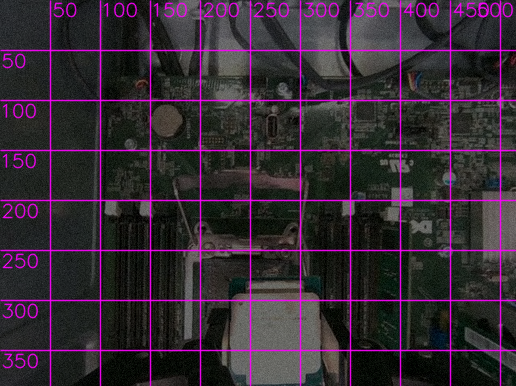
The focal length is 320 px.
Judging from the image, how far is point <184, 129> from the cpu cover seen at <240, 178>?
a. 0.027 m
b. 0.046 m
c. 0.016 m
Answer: b
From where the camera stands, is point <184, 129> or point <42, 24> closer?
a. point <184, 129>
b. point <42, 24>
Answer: b
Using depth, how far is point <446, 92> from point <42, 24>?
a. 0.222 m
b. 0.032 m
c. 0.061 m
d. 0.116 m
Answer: a
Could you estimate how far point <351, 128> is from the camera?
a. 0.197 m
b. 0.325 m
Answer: a
